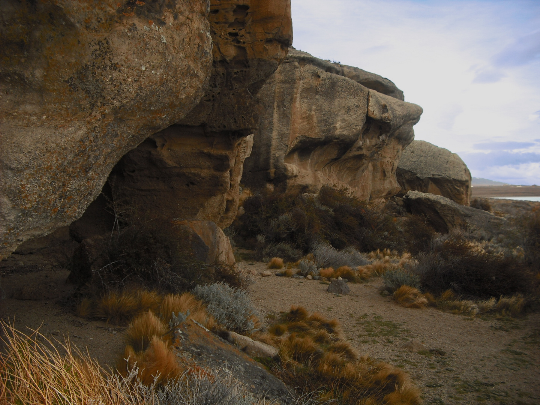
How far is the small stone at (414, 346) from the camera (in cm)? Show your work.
Opposite edges: (402, 346), (428, 348)
Physical size ≈ 30.9 cm
Size in pixels = √((428 − 402)² + (348 − 346)²) = 26 px
Focal length ≈ 370 px
Distance = focal length × physical size ÷ size in pixels = 370 × 30.9 ÷ 26 = 439.7 cm
